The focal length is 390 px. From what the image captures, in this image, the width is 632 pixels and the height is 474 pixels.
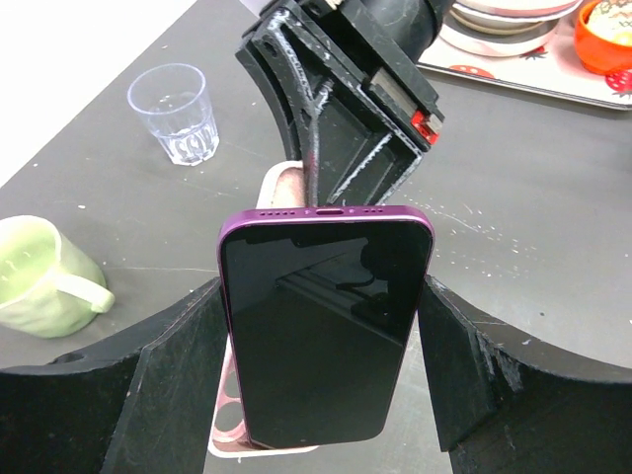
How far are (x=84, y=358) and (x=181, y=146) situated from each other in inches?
16.22

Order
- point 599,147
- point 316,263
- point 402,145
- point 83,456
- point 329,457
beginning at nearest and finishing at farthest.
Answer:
1. point 83,456
2. point 316,263
3. point 402,145
4. point 329,457
5. point 599,147

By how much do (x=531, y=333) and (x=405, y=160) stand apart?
0.241 meters

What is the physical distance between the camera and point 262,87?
203mm

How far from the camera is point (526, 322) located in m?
0.354

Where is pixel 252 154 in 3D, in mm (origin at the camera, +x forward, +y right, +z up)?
(477, -85, 103)

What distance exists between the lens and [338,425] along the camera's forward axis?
0.593 feet

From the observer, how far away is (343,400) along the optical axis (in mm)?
170

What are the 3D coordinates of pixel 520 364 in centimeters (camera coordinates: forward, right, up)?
(7.0, 3.7, -2.3)

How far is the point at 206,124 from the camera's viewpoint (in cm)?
44.5

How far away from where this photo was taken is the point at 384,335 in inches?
5.85

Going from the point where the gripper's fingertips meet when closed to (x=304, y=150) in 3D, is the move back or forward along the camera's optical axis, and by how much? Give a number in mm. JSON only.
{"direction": "forward", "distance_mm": 42}

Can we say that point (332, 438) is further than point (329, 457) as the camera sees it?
No

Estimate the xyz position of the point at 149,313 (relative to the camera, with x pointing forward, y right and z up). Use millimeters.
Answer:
(375, -168, -74)

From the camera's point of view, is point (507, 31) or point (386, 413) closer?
point (386, 413)

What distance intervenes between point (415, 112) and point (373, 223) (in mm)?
97

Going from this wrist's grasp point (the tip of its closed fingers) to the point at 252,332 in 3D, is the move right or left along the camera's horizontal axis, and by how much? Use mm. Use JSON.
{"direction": "left", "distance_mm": 26}

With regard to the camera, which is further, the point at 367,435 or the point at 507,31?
the point at 507,31

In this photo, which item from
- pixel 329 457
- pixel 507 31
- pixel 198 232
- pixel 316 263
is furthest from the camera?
pixel 507 31

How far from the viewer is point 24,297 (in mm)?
295

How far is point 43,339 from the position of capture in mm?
366

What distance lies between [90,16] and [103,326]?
0.449 m

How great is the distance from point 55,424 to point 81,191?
1.585 ft

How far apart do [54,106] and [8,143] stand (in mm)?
81

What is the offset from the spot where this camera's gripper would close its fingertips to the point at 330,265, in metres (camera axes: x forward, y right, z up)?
(-0.021, 0.002, 0.010)

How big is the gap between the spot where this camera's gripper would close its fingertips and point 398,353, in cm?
4.1

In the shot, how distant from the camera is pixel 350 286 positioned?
0.135 m
